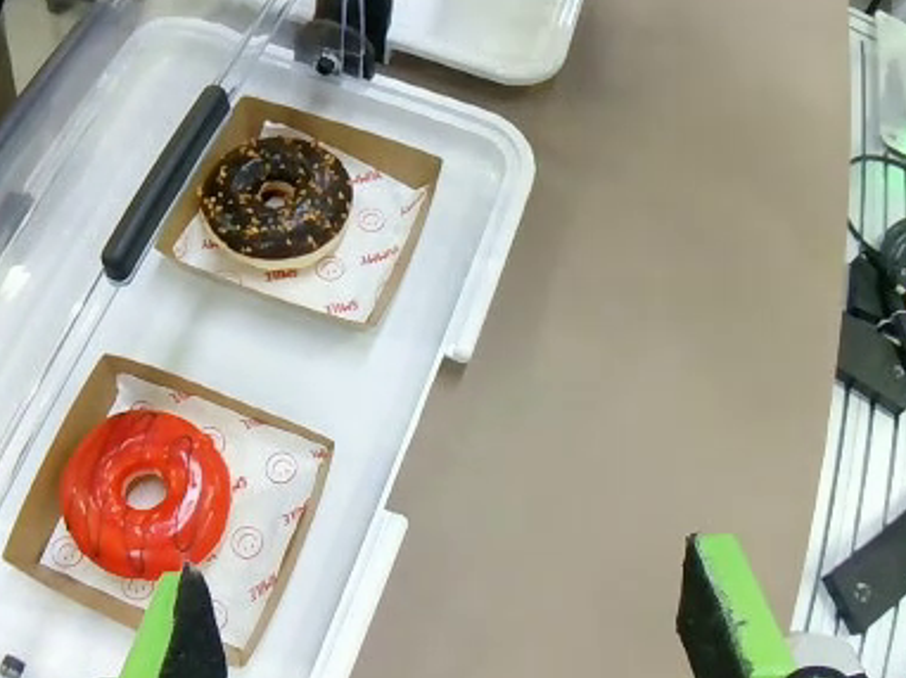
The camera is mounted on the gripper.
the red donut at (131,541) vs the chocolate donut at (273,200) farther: chocolate donut
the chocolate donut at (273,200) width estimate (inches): 4
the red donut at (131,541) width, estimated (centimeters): 9
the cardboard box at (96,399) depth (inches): 18
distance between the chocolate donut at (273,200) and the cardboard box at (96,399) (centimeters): 16
